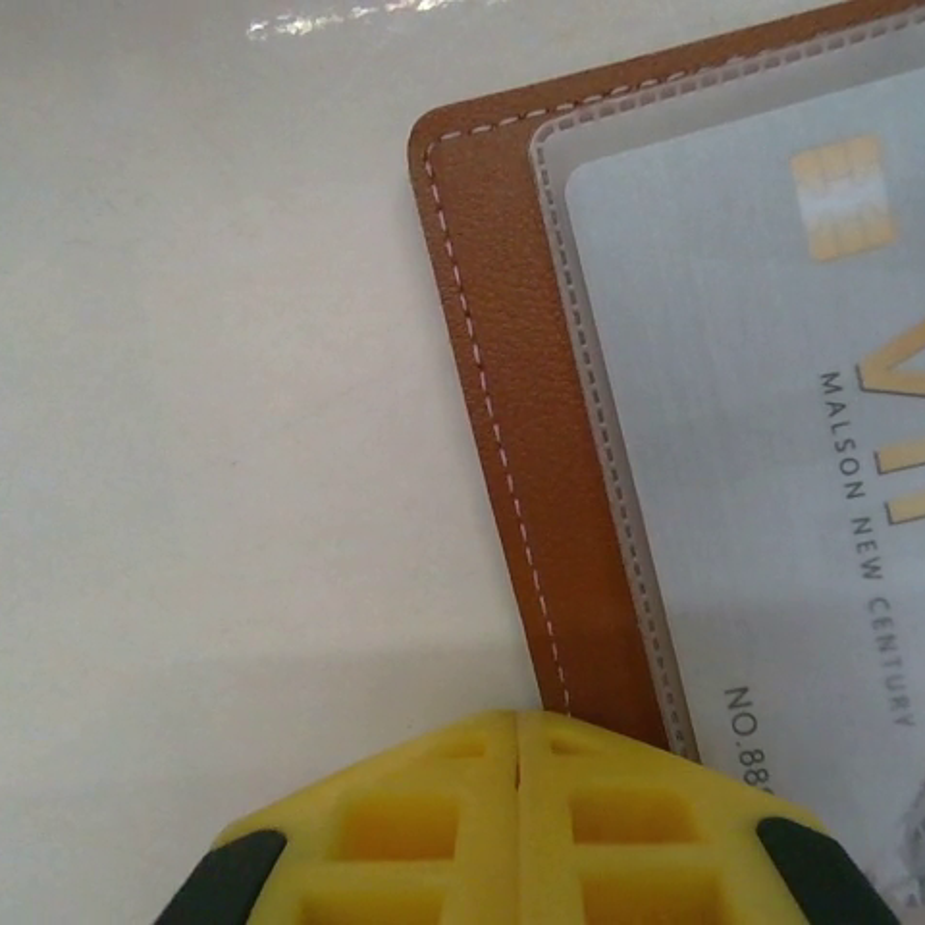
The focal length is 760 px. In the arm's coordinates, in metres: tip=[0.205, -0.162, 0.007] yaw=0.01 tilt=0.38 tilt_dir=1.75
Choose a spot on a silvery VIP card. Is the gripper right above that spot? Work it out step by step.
Silvery VIP card: pixel (854, 297)
Going straight down, the gripper lands at: (524, 743)
Error right in the image: about 0.036 m
Error up in the image: about 0.053 m
Image right, in the arm's axes = (cos(yaw), sin(yaw)) = (cos(0.01), sin(0.01)) = (1.000, 0.010)
Image up, in the arm's axes = (-sin(yaw), cos(yaw)) = (-0.010, 1.000)
Move = error right * image right + error up * image up = 0.036 * (1.000, 0.010) + 0.053 * (-0.010, 1.000) = (0.035, 0.053) m
Goal = tip + move = (0.205, -0.162) + (0.035, 0.053) = (0.240, -0.109) m
Distance to move = sqrt(0.035^2 + 0.053^2) = 0.064 m
Lined up (within 0.02 m)? 0.064 >= 0.02, so no
